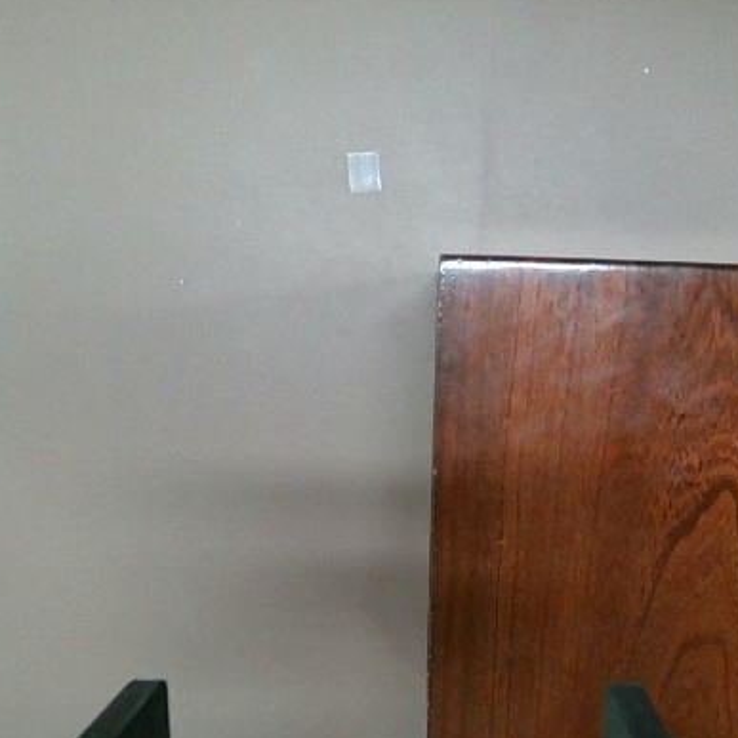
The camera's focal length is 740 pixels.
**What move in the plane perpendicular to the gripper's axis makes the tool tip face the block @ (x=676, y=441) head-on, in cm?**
The lateral and vertical move bringing the gripper in line with the block is 13.9 centimetres to the right and 3.2 centimetres up.

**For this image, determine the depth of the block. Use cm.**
Relative to the camera, the block sits at a depth of 39.2 centimetres.

